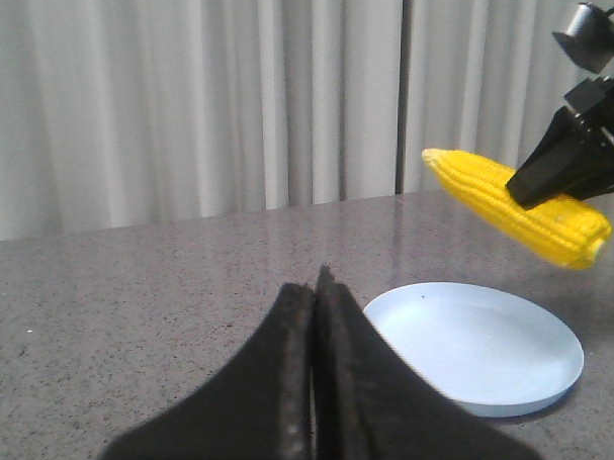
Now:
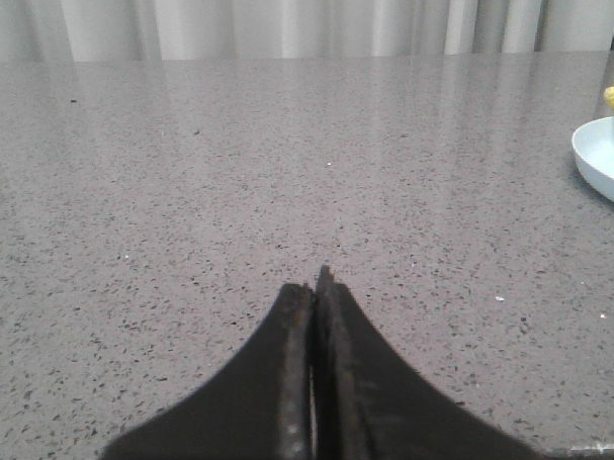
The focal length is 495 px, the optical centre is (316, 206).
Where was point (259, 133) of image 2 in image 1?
[89, 344]
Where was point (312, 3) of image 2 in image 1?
[138, 177]
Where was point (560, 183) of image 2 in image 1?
hidden
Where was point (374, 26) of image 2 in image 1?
[200, 192]
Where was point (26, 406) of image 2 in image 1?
out of view
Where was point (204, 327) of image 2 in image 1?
out of view
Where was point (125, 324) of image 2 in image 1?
out of view
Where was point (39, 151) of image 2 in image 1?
out of view
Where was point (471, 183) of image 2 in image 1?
hidden
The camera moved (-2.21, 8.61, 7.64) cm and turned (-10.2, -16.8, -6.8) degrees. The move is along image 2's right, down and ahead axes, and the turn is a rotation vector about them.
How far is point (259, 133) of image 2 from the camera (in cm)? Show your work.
Same point in image 1: (89, 344)
Lens distortion: small
Corrected for the turn = (89, 344) rotated by (10.2, 16.8, 6.8) degrees = (244, 228)
Parallax in y = 228 - 133 = 95 px
Pixels from centre = 228 - 206 = 22 px
Depth = (focal length * move down - pixels from centre * move ahead) / parallax = (495 * 8.61 - 22 * 7.64) / 95 = (4261.95 - 168.08) / 95 = 4093.87 / 95 = 43.1 cm
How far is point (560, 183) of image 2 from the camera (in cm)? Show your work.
Same point in image 1: hidden, so can't triangulate
Depth by eye ~ 33.6 cm
